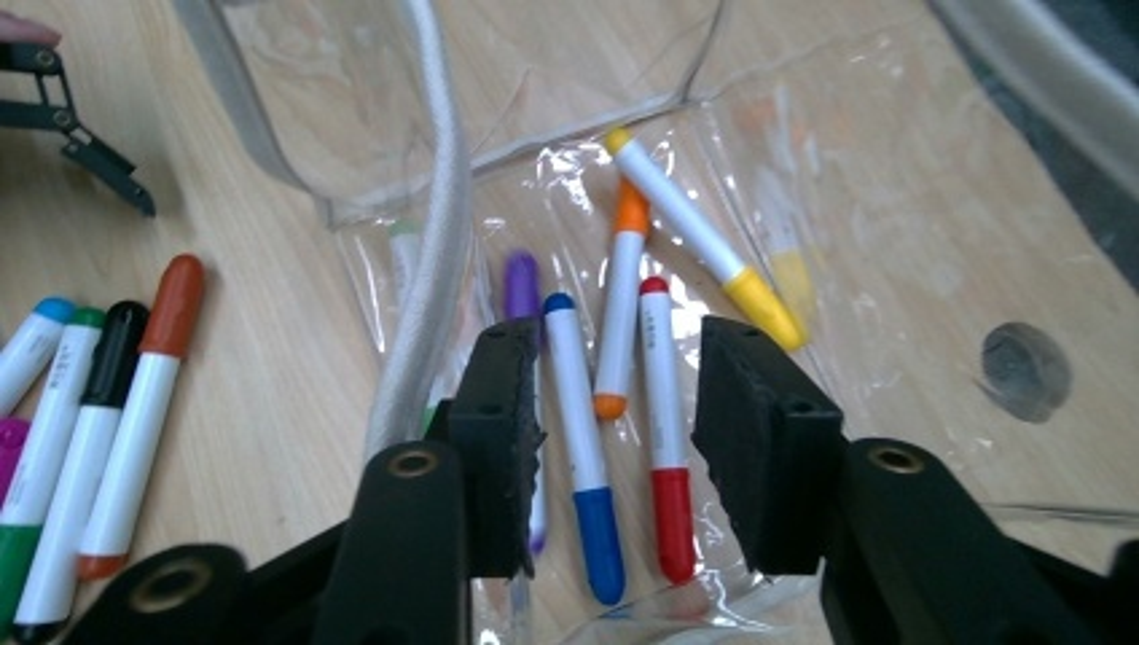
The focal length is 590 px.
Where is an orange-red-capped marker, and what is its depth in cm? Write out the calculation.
Pixel: (106, 544)
Opposite edges: (95, 580), (188, 257)
Span in pixels = √((188 - 95)² + (580 - 257)²) = 336 px
Real span ≈ 13.4 cm
Depth = focal length × real span / span in pixels = 590 × 13.4 / 336 = 23.5 cm
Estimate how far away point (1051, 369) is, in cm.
30.1
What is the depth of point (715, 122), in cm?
32.0
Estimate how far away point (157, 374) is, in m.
0.243
